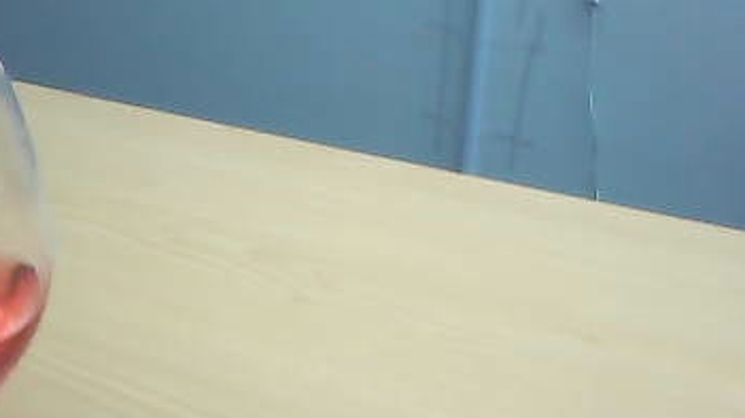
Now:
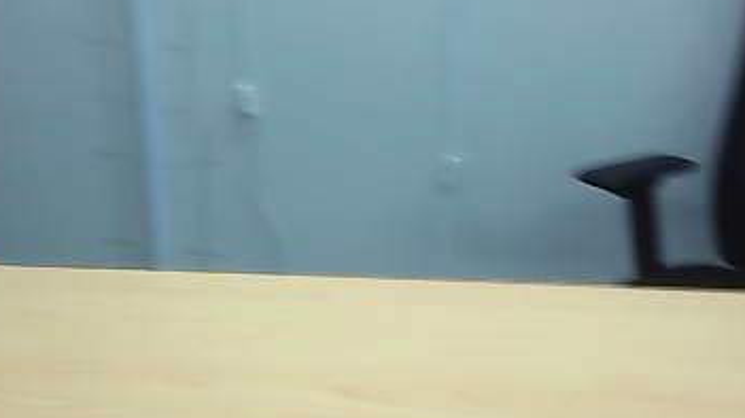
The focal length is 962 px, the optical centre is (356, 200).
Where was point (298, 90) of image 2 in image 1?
out of view
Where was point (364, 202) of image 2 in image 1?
[703, 117]
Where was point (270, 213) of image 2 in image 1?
[595, 112]
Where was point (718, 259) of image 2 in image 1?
out of view
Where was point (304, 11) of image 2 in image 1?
out of view
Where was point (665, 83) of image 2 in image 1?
out of view
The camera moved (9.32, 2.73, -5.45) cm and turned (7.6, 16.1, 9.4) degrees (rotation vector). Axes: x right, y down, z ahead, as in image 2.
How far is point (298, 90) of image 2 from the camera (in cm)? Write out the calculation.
Match in image 1: out of view, so can't triangulate
Depth by eye ≈ 190.7 cm
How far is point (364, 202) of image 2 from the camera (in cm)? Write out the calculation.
Match in image 1: (703, 117)
Lens distortion: small
Without the rotation = (703, 117) rotated by (-7.6, -16.1, -9.4) degrees = (412, 215)
Disparity in x = 412 − 364 = 48 px
Pixels from centre = 412 − 356 = 56 px
Depth = (focal length × move right − pixels from centre × move ahead) / disparity = (962 × 9.32 − 56 × (-5.45)) / 48 = (8965.84 − (-305.2)) / 48 = 9271.04 / 48 = 193.1 cm
